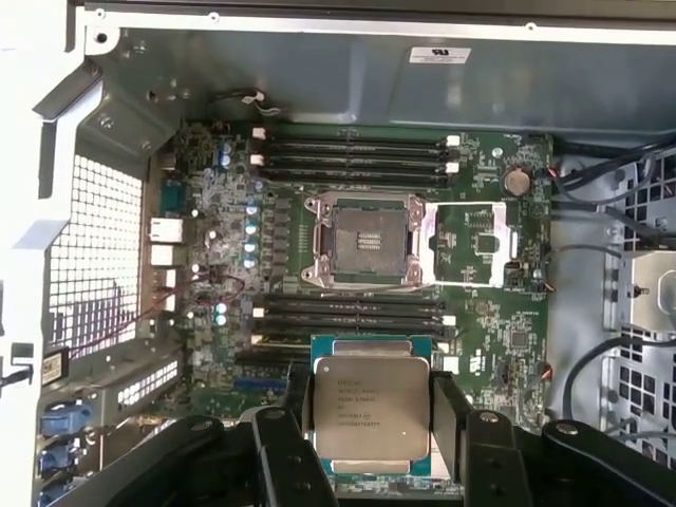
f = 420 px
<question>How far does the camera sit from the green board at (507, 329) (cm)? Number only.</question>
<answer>32.9</answer>
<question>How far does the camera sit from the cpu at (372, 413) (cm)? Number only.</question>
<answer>15.4</answer>
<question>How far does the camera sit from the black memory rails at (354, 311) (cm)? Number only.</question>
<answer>32.5</answer>
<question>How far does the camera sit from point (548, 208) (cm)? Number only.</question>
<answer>32.9</answer>
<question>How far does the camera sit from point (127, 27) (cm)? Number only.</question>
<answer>18.2</answer>
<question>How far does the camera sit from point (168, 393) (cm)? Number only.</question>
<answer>29.9</answer>
